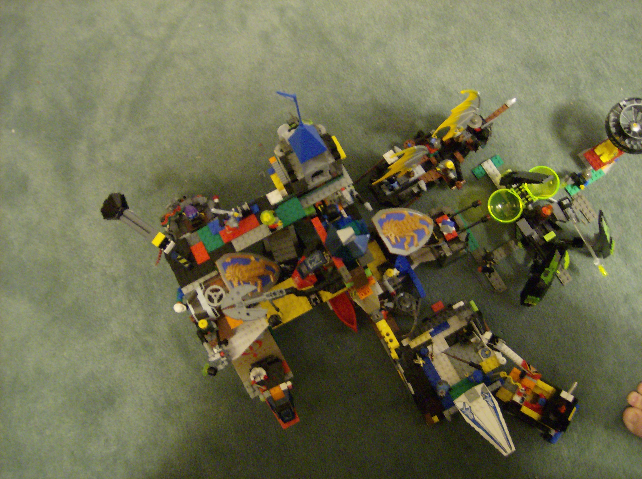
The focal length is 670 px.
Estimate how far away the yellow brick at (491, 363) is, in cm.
92.9
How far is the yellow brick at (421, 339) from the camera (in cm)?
94.9
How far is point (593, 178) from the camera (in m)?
1.018
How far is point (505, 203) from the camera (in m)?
0.911
